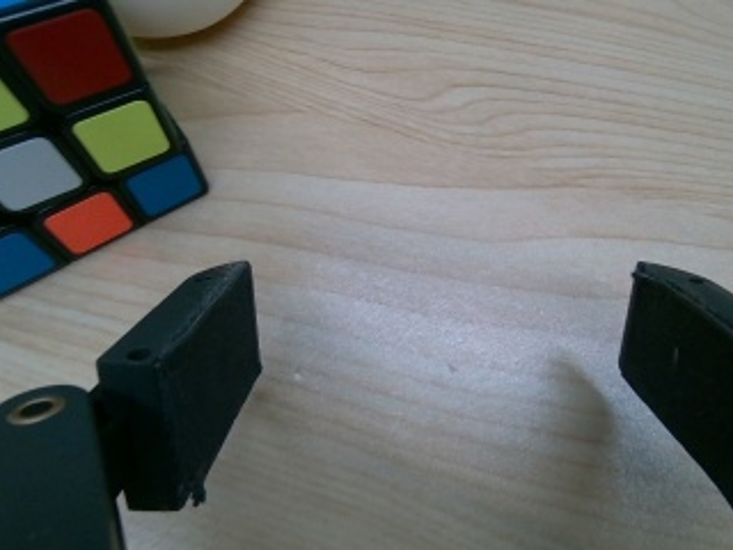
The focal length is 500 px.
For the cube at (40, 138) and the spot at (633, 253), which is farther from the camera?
the spot at (633, 253)
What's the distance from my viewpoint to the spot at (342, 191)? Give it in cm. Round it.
13 cm
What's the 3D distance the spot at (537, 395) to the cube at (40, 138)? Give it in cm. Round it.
11 cm
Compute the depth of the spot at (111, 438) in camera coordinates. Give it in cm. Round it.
6 cm
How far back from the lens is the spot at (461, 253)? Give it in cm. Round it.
12 cm
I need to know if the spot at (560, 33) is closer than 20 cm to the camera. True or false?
true
